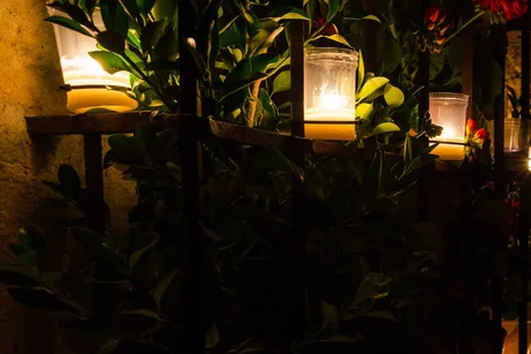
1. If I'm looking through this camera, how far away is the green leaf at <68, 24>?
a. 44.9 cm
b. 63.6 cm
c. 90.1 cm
c
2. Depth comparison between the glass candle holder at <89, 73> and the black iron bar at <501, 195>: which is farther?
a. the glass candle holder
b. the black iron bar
b
